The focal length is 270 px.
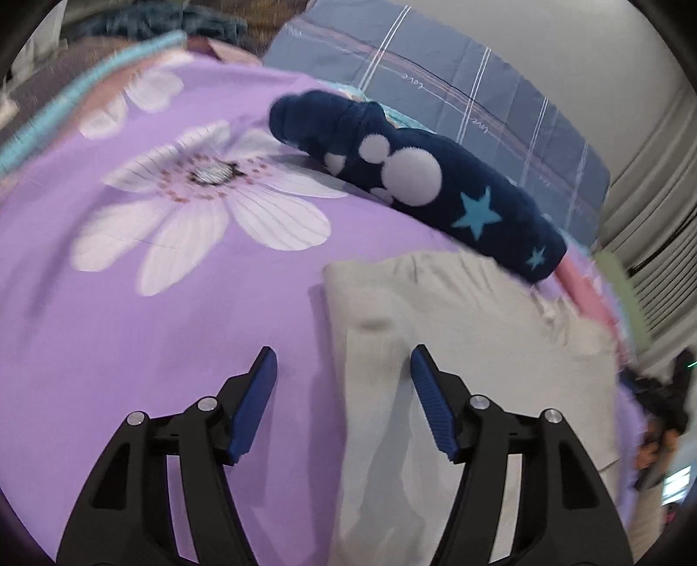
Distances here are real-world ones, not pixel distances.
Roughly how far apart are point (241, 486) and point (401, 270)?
0.153 m

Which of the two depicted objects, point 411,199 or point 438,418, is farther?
point 411,199

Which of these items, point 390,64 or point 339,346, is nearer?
point 339,346

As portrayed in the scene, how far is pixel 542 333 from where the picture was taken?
213mm

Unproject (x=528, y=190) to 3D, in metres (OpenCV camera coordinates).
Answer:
(0.656, -0.333, 0.755)

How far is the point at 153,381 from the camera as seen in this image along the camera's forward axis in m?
0.096

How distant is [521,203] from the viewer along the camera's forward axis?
0.796 feet

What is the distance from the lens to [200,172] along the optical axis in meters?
0.200

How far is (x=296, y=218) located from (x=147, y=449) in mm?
169

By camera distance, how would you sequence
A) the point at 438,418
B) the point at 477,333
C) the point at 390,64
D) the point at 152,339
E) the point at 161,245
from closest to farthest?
the point at 438,418 < the point at 152,339 < the point at 161,245 < the point at 477,333 < the point at 390,64

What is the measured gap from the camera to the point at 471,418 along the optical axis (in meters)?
0.069

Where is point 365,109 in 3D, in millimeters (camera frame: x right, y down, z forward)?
(20, -170, 224)

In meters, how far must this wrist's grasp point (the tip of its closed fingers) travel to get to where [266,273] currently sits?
0.065

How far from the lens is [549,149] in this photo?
71.3 cm

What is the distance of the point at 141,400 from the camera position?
0.290ft

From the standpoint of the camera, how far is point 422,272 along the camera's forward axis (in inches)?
7.07

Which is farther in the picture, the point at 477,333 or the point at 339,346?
the point at 477,333

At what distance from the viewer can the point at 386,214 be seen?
23.8 centimetres

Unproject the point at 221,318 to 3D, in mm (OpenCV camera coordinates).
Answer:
(-64, 18, 127)

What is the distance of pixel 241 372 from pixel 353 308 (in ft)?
0.206

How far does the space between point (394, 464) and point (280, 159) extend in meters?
0.278

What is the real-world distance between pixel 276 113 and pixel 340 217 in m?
0.135

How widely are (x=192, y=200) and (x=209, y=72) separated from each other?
279mm

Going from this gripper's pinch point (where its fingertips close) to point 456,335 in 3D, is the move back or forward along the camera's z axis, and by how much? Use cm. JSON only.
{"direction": "forward", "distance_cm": 3.4}

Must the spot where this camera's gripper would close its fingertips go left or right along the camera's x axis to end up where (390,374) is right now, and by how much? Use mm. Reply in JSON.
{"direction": "right", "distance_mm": 21}

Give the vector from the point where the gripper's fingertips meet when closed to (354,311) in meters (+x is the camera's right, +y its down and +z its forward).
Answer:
(0.005, -0.021, 0.001)

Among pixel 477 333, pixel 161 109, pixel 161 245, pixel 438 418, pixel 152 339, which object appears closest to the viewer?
pixel 438 418
